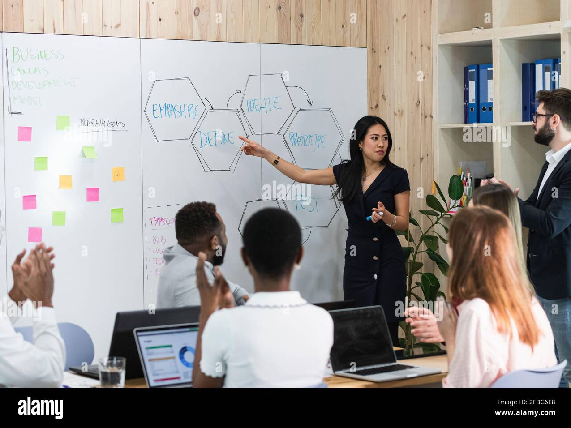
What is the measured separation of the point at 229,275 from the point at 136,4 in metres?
1.73

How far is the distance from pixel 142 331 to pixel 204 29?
2.51 metres

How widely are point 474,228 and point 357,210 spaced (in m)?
1.96

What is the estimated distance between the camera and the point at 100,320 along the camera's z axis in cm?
395

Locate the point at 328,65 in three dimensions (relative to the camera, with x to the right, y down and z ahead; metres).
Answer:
(0.29, -1.00, 4.64)

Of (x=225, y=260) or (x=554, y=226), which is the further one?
(x=225, y=260)

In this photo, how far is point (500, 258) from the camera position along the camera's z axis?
2.13m

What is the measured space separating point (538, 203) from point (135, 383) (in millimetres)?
2206

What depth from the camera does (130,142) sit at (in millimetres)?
4025

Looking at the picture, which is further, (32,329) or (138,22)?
(138,22)

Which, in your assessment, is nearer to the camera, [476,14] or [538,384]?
[538,384]

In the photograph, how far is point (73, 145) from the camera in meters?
3.87

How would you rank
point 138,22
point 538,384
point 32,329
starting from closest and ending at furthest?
point 538,384
point 32,329
point 138,22

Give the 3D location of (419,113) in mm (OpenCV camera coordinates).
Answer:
(892, -667, 4604)

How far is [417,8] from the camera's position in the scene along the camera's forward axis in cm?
457

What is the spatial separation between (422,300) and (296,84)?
1.65 m

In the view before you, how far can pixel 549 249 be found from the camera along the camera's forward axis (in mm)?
3412

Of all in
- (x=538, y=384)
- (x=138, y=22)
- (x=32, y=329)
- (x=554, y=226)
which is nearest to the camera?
(x=538, y=384)

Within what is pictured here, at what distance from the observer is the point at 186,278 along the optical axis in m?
2.66

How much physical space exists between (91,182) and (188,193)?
58cm

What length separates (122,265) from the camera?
4025 mm

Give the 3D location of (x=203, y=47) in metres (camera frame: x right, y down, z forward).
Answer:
(-0.50, -1.02, 4.23)

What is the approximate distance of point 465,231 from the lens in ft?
7.08
